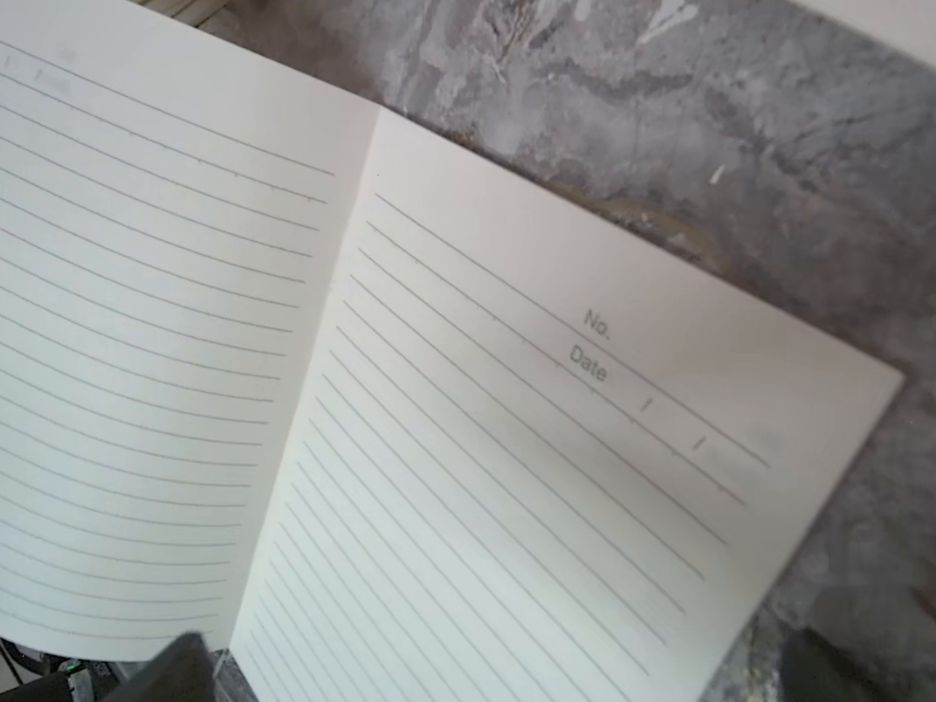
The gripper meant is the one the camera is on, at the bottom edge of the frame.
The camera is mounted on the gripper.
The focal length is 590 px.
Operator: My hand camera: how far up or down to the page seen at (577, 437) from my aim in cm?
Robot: 1.1 centimeters up in the tool frame.
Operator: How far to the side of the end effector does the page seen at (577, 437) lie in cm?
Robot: Just about 1.6 centimeters to the right.
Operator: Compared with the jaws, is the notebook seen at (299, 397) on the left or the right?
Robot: From what I can see, left.
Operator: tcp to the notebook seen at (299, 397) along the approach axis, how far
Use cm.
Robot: That'd be 10.8 centimeters.
